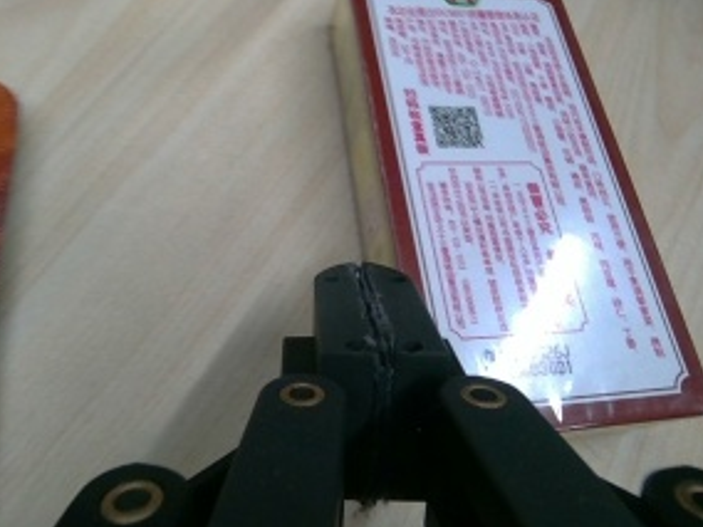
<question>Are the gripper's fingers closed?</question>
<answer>Yes, the gripper's fingers are closed together.</answer>
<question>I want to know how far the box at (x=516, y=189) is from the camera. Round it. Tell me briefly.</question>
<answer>The box at (x=516, y=189) appears at a camera distance of 0.12m.</answer>
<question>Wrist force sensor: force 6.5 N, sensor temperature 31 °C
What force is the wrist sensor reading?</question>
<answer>The wrist sensor reads a force of 6.5 N.</answer>
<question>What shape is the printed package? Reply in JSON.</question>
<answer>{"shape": "rectangular"}</answer>
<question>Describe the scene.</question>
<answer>A closed black gripper reaches over a pale wood-grain surface. To the right lies a package with a dark red border and dense red printing on a white panel, with a bright reflection across it. Part of an orange-red object shows at the left edge.</answer>
